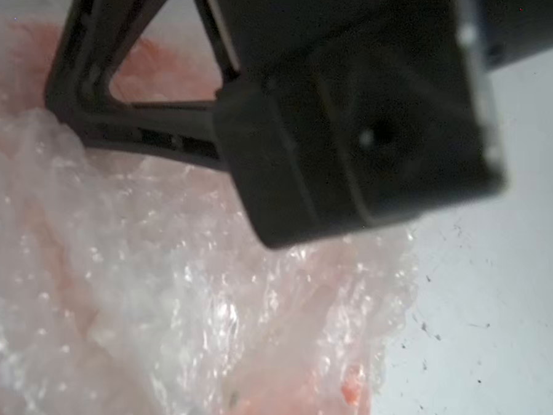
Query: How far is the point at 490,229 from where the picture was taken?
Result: About 26.5 cm.
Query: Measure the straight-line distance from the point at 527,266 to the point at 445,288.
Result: Best guess: 9.2 cm.
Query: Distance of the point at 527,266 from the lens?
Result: Somewhere near 27.4 cm.
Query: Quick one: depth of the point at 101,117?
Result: Maybe 9.7 cm.
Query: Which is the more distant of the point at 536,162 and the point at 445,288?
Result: The point at 536,162 is more distant.
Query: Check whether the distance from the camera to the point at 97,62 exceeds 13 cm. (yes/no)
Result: no
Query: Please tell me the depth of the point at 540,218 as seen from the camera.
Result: Depth: 31.1 cm.
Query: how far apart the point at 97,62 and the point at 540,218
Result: That's roughly 31.4 cm.
